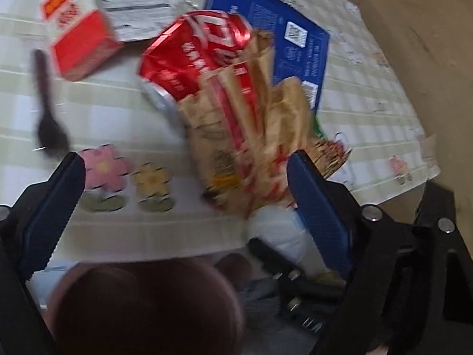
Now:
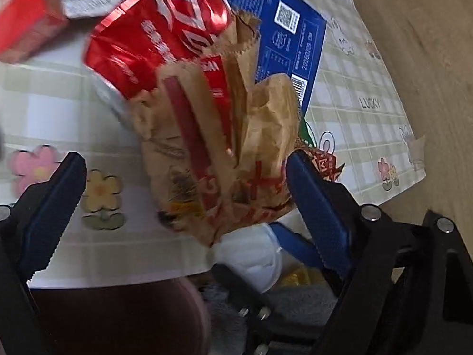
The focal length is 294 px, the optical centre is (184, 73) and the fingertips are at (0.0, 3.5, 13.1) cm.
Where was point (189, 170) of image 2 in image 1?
[229, 147]
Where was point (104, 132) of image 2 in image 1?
[152, 134]
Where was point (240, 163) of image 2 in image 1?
[264, 144]
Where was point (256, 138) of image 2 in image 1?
[277, 127]
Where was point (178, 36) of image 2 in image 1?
[211, 53]
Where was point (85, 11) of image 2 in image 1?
[134, 36]
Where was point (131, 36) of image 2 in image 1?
[174, 55]
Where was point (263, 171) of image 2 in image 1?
[284, 152]
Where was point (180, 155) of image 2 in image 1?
[221, 136]
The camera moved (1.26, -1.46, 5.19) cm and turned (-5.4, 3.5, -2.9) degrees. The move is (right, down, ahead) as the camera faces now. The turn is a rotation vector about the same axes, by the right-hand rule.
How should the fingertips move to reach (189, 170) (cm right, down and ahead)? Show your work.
In image 1: (229, 147)
Lens distortion: small
With the camera's turn undone = (229, 147) rotated by (5.4, -3.5, 2.9) degrees = (207, 119)
Disparity in y = 119 − 170 = -51 px
Pixels from centre = 119 − 73 = 46 px
Depth = (focal length × move down − pixels from centre × move ahead) ÷ disparity = (294 × (-1.46) − 46 × 5.19) ÷ (-51) = (-429.24 − 238.74) ÷ (-51) = -667.98 ÷ (-51) = 13.1 cm
Right of the camera ≈ 0.3 cm
Down from the camera ≈ 4.5 cm
From the fingertips = (right, down, depth) − fingertips = (0.3, 4.5, 13.1) − (0.0, 3.5, 13.1) = (0.3, 1.0, 0.0) cm
Between the fingers? maybe
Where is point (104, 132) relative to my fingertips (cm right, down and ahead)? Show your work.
In image 1: (152, 134)
Lens distortion: too large to triangulate
Estimated depth ≈ 19.8 cm
Right of the camera ≈ -5.6 cm
Down from the camera ≈ 4.1 cm
From the fingertips = (right, down, depth) − fingertips = (-5.6, 4.1, 19.8) − (0.0, 3.5, 13.1) = (-5.6, 0.6, 6.7) cm
Between the fingers? no
